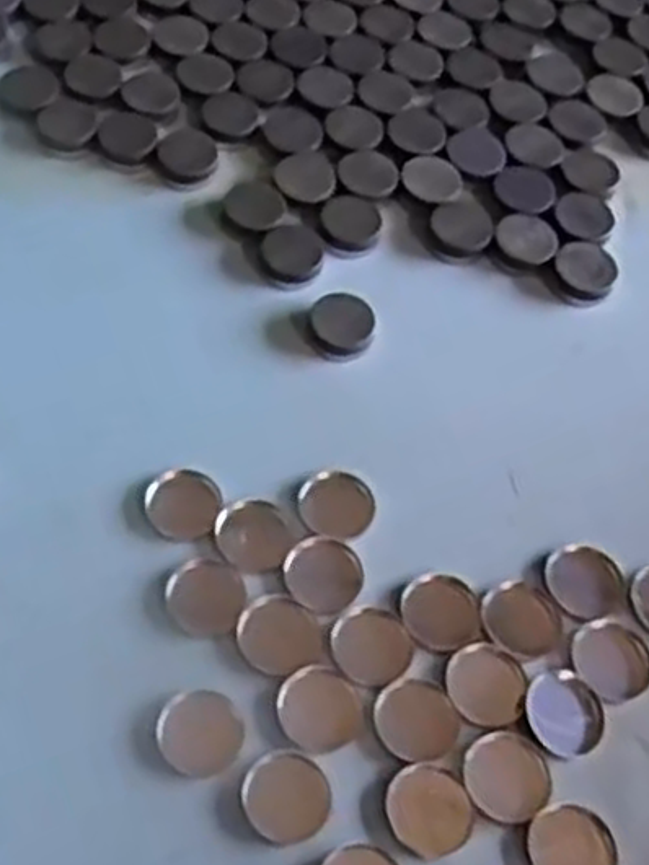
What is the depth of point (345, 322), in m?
0.559
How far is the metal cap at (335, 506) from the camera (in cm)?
50.9
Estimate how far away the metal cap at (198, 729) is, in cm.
45.0
